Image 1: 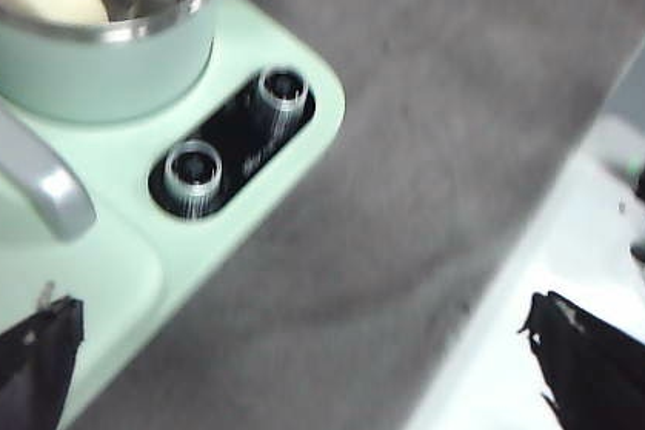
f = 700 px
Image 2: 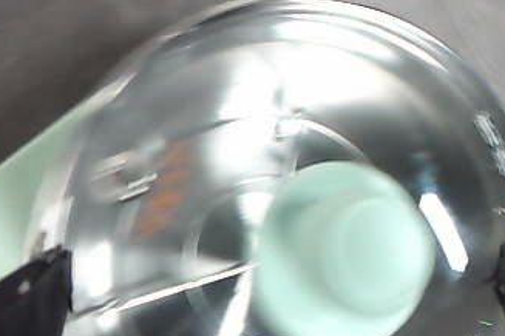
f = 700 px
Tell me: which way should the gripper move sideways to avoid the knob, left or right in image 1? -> right
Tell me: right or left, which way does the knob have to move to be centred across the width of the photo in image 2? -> left
